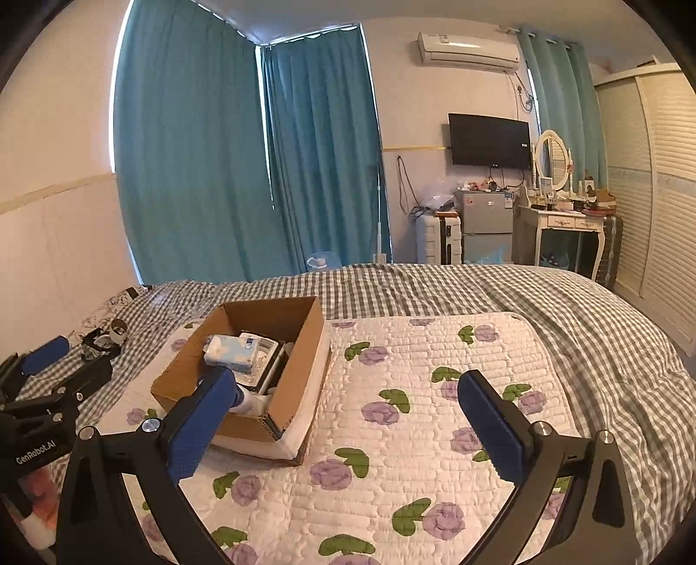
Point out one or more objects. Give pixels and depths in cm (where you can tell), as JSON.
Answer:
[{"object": "box", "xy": [287, 339]}, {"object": "fridge", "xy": [483, 224], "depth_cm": 165.2}, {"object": "dressing table", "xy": [561, 226], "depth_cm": 147.6}, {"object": "grey checked bedspread", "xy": [566, 300], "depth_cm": 42.8}, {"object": "quilt", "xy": [435, 391], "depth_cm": 34.3}]

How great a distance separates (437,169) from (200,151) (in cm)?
169.8

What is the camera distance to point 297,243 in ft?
7.62

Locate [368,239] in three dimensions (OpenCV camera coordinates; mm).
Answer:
(179, -443, 2259)

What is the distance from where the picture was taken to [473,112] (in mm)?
1625

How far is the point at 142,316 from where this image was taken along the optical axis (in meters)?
0.67

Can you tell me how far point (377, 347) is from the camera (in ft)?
1.43

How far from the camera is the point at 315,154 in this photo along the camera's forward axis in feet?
6.68

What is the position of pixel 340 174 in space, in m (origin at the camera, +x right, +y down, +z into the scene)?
(-0.057, -0.972, 2.080)

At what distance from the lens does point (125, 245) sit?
2.375ft

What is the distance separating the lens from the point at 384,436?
0.29 m

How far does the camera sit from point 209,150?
49.37 inches

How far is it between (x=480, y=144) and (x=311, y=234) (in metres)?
1.62

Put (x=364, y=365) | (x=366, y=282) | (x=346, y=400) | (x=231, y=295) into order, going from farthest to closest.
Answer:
(x=231, y=295) → (x=366, y=282) → (x=364, y=365) → (x=346, y=400)

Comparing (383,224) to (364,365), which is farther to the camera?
(383,224)

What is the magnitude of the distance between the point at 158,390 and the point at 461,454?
378 millimetres

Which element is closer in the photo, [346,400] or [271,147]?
[346,400]

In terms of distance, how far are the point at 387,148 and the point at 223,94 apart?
1.32 m
